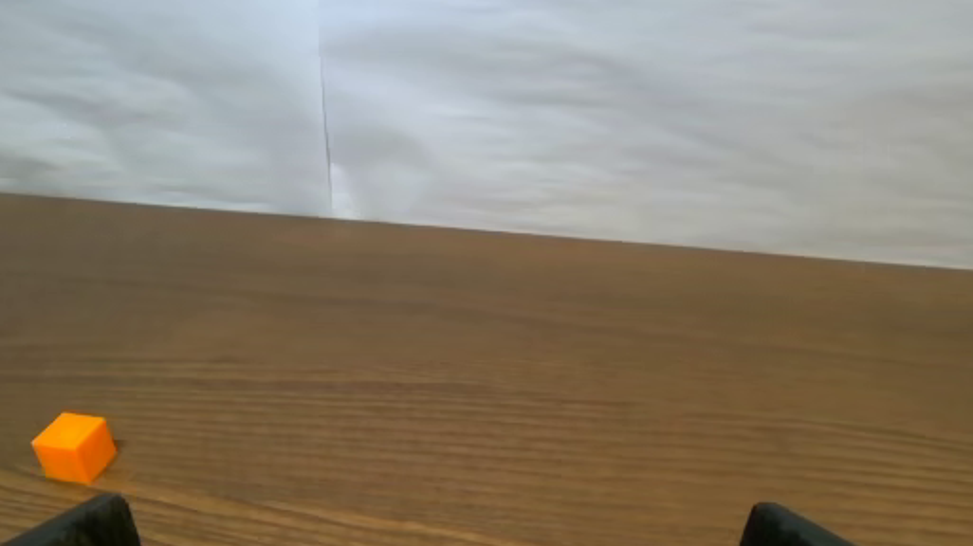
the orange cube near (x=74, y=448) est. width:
0.044 m
